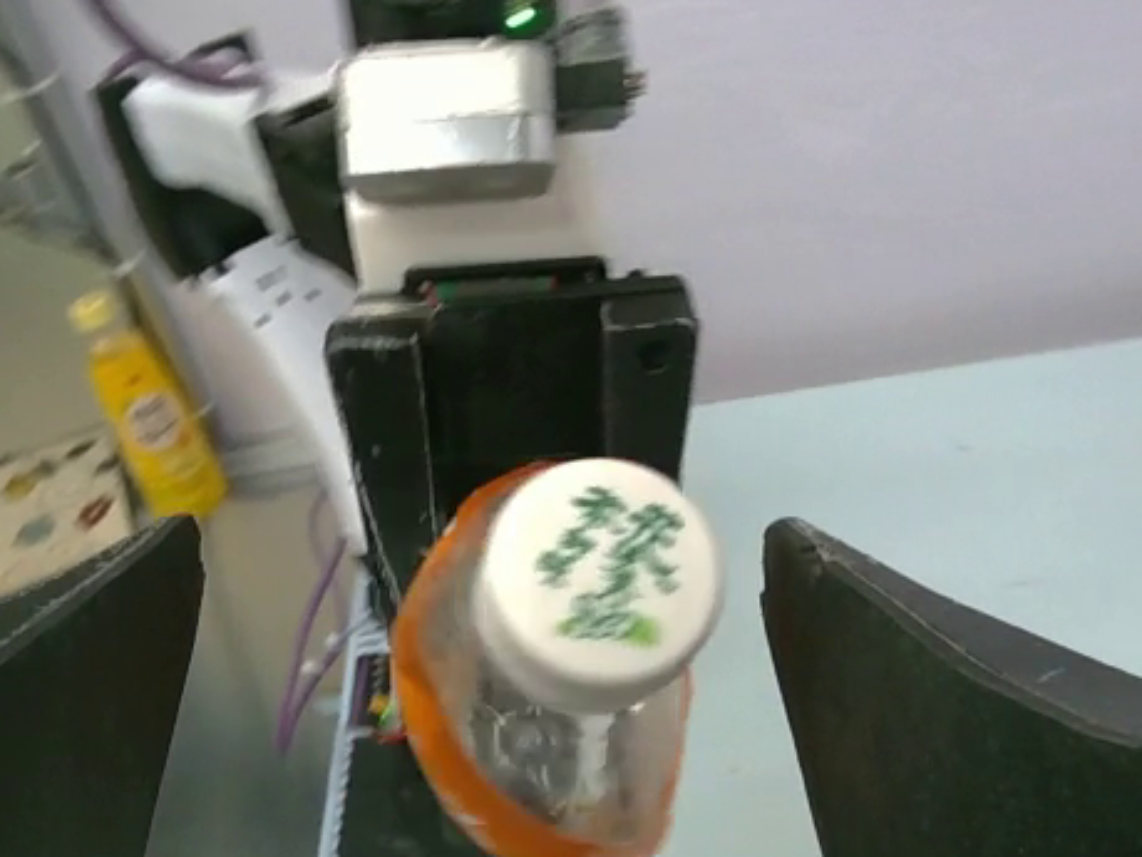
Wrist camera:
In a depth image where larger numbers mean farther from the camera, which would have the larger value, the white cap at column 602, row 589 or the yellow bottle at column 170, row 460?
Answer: the yellow bottle
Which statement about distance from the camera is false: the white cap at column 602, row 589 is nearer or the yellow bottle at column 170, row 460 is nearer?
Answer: the yellow bottle is nearer
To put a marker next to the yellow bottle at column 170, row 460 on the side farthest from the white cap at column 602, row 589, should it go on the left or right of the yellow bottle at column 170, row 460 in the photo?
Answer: left
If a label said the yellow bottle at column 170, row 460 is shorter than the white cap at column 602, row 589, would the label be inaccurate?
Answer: yes
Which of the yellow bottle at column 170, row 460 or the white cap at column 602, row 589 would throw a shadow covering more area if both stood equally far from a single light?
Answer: the yellow bottle
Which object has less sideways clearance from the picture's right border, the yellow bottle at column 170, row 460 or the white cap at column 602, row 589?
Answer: the white cap
